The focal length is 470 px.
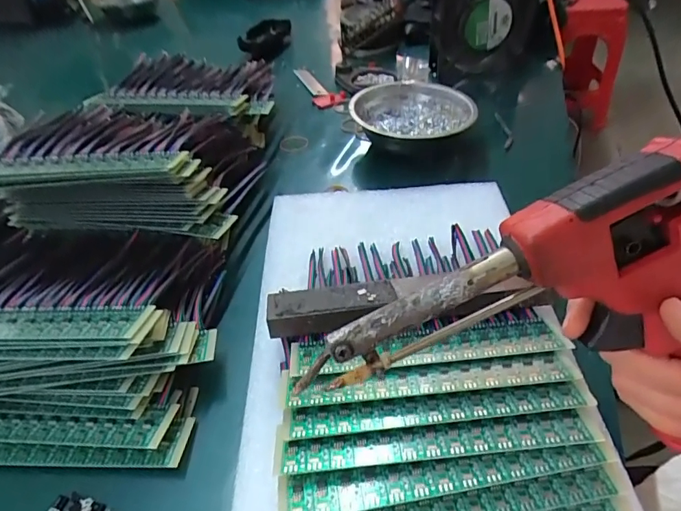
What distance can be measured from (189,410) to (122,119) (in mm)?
292

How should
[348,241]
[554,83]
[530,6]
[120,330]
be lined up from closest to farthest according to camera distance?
[120,330], [348,241], [530,6], [554,83]

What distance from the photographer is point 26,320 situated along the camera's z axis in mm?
287

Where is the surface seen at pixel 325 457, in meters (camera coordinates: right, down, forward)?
(-0.008, 0.103, 0.238)

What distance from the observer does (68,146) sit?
377mm

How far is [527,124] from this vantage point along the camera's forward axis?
616mm

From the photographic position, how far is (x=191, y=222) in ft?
1.207

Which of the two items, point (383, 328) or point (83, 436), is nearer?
point (383, 328)

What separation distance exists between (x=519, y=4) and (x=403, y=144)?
0.244m

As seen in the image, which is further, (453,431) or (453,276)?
(453,431)

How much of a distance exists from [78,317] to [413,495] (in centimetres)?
21.7

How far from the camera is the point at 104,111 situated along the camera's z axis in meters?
0.444

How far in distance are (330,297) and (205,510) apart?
14.0cm

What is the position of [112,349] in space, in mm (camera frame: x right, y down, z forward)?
(-131, 54, 269)

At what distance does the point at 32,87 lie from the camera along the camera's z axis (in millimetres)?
1013

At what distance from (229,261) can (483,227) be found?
20.8 centimetres

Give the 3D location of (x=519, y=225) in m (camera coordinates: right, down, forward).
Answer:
(0.071, -0.012, 0.186)

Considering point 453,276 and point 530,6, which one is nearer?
point 453,276

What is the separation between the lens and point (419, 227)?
0.380 meters

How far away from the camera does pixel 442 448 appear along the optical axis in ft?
0.774

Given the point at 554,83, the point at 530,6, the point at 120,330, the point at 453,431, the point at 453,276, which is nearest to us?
the point at 453,276

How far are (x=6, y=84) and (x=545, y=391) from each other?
1198 mm

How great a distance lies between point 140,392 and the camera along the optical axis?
0.283 meters
